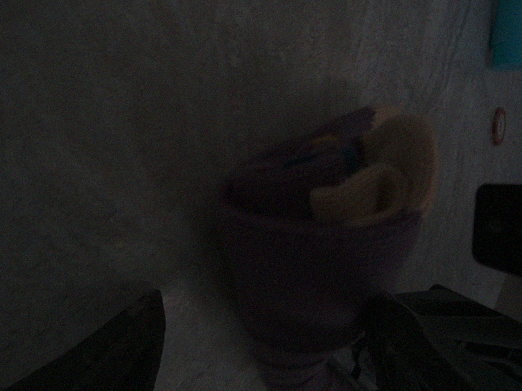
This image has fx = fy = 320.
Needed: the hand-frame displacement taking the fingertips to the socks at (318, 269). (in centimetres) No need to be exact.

1 cm right / 2 cm up / 1 cm back

